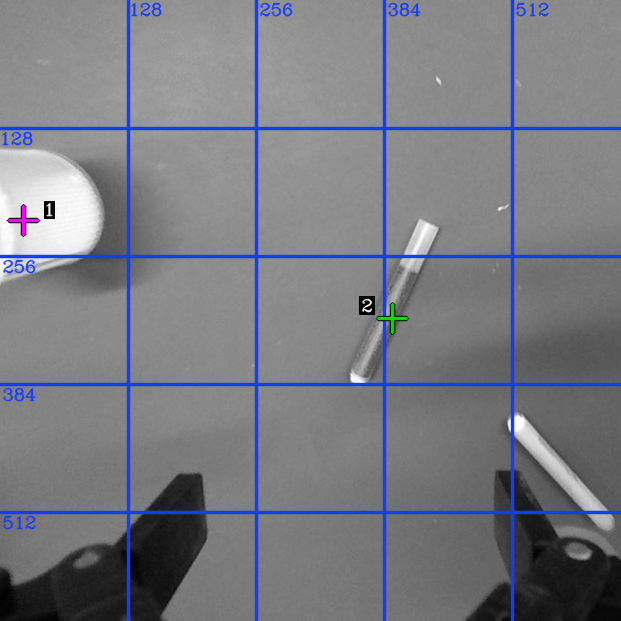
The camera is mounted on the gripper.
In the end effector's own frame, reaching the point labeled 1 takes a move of 0.190 m to the left, 0.105 m up and 0.122 m forward.
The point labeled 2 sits 0.218 m from the gripper's fingertips.
